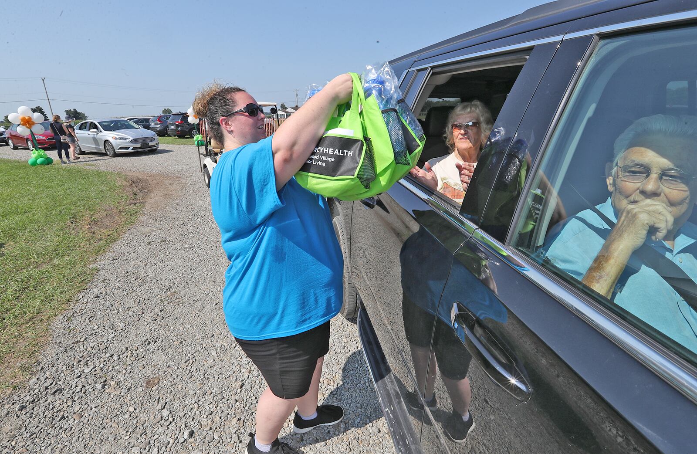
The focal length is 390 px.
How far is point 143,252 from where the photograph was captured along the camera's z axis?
488cm

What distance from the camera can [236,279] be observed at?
160cm

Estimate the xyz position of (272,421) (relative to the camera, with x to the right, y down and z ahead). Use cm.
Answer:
(-35, 90, 180)

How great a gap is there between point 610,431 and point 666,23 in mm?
904

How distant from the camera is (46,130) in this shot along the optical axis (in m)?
20.0

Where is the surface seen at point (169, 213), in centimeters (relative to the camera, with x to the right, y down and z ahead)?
(-311, -23, 673)

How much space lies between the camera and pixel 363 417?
2281 mm

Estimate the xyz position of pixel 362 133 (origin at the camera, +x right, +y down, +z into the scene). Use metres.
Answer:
(0.04, -0.29, 1.22)

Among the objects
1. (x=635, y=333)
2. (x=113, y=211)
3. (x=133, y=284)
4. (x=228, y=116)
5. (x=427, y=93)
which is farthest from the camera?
(x=113, y=211)

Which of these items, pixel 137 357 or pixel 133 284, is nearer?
pixel 137 357

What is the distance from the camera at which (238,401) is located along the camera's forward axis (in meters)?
2.39

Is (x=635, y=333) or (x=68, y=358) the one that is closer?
(x=635, y=333)

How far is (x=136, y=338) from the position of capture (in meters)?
3.05

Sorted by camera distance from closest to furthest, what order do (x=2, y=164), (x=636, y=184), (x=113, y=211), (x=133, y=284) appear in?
(x=636, y=184) < (x=133, y=284) < (x=113, y=211) < (x=2, y=164)

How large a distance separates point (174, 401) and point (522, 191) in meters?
2.34

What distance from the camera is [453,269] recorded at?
1.23 metres

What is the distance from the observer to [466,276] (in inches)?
45.7

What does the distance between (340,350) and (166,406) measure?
1180mm

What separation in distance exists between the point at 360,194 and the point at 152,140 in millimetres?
17077

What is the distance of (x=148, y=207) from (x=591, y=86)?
7.56m

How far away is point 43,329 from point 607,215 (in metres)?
3.93

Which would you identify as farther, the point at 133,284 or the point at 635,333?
the point at 133,284

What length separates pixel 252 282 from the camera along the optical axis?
5.03 ft
